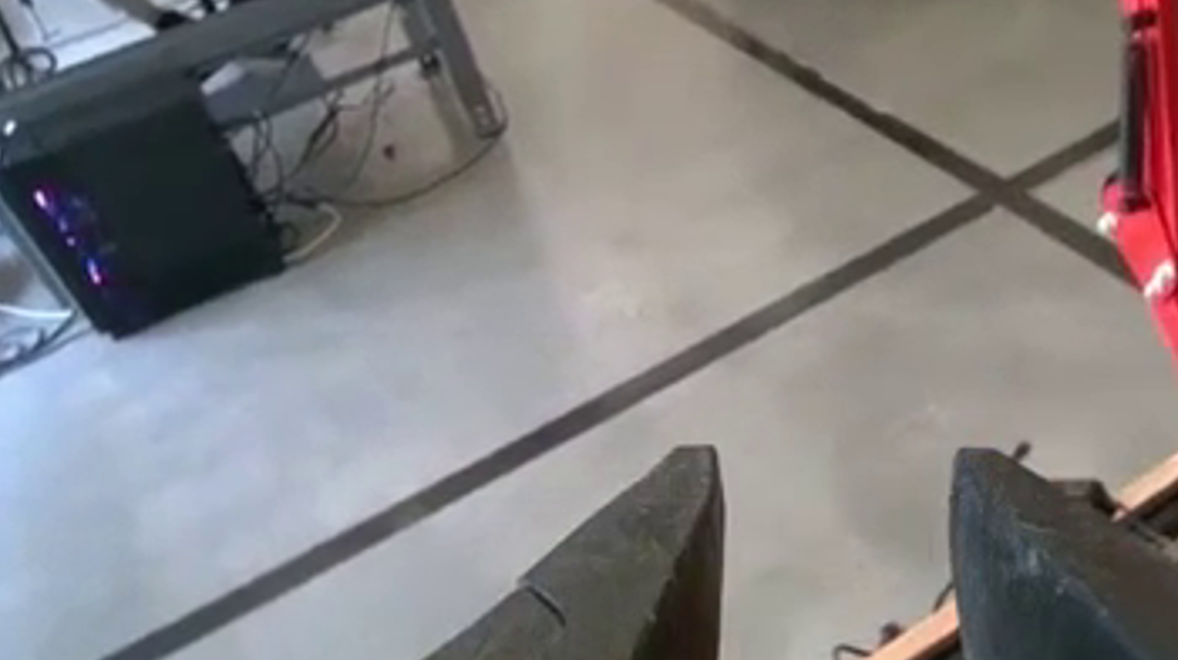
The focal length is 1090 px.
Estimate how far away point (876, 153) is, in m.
2.67
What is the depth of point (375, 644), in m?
1.79
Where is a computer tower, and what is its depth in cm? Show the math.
Position in the image: (116, 176)
Edge pixels: (83, 109), (183, 307)
Size in pixels = sqrt((183 - 83)**2 + (307 - 109)**2) = 222 px
True size ~ 53.9 cm
Depth = focal length * true size / size in pixels = 1090 * 53.9 / 222 = 264.6 cm
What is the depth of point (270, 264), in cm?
284.2
